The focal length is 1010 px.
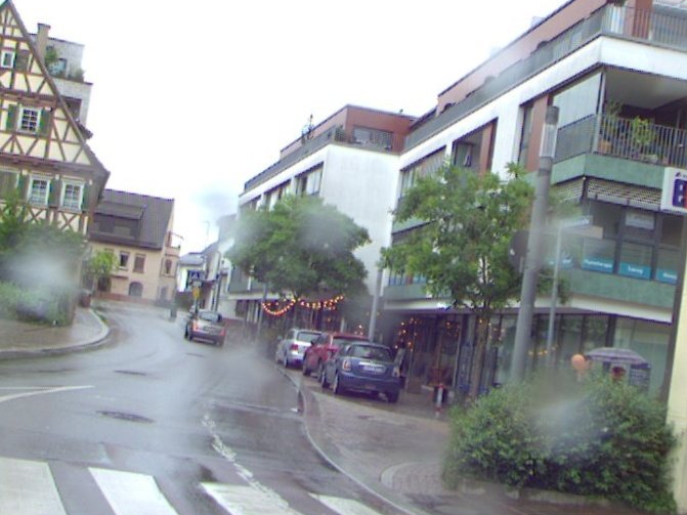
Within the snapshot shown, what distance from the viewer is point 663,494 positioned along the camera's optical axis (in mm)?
10776

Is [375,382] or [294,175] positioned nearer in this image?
[375,382]

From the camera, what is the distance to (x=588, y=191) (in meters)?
26.9

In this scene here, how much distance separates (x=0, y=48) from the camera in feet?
146

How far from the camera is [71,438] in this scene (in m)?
10.5

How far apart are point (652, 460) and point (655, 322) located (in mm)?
17505

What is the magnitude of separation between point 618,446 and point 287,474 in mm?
3482

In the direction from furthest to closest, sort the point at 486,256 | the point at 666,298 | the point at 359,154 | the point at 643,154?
1. the point at 359,154
2. the point at 643,154
3. the point at 666,298
4. the point at 486,256

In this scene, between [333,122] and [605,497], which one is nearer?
[605,497]

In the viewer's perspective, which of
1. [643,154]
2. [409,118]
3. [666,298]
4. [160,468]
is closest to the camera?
[160,468]

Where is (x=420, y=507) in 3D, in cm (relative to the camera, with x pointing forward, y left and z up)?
(982, -73, -235)

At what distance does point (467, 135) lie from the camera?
1478 inches

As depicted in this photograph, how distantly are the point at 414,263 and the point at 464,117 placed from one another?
15158 mm

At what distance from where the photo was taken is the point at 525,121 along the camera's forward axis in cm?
3230

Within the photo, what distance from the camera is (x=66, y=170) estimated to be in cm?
4489

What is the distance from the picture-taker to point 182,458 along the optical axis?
10678 millimetres

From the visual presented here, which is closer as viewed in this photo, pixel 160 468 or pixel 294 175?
pixel 160 468

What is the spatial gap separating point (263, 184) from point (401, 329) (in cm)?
1400

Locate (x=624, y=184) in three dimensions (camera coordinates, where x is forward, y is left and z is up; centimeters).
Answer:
(2711, -730, 180)

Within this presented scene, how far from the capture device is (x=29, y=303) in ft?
128

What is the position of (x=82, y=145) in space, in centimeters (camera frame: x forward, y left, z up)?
(4485, 1176, 479)

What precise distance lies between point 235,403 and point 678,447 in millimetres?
9930

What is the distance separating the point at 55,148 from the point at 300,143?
20.4 m
